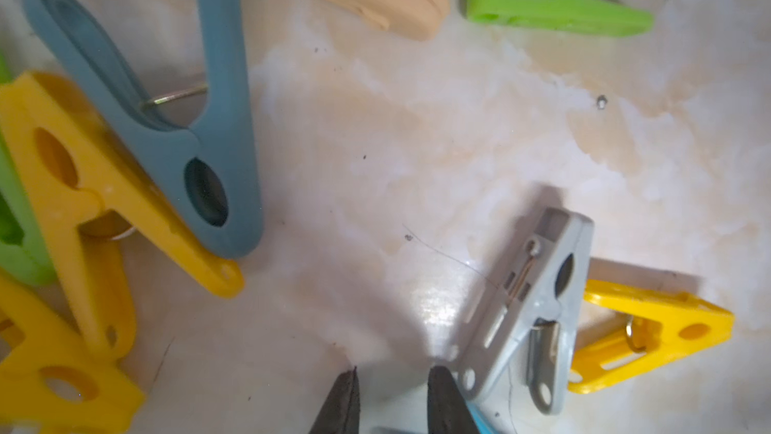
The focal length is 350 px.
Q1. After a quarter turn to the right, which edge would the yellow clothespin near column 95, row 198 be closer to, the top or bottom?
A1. top

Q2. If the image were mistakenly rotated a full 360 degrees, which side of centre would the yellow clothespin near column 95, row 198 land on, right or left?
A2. left

